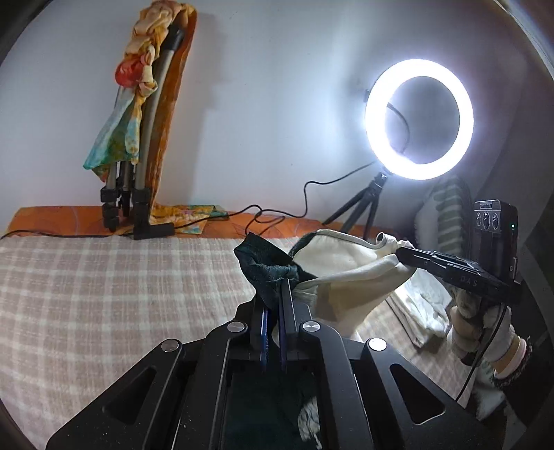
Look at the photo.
Question: How far does the spot at pixel (358,75) lie from the point of view of this shot?
Answer: 0.289 m

Question: Checking: how far is the spot at pixel (211,146) from the spot at pixel (389,202)?
Answer: 0.582 m

Question: How far from the camera would you say the spot at pixel (225,273) is?
Answer: 0.291 m

Question: The spot at pixel (98,221) — depth?
Answer: 0.256 m

Question: Along the viewing direction, how far away is the spot at pixel (191,160)?
Answer: 0.306 m

Question: Am I right that the spot at pixel (389,202) is closer to the camera than the spot at pixel (234,295), or not?
Answer: No

Question: What's the depth of the spot at pixel (211,146) in this frame?
Answer: 0.304 m

Question: How far is it from the spot at pixel (358,75) over to the spot at pixel (225,273)?
Answer: 0.407 m

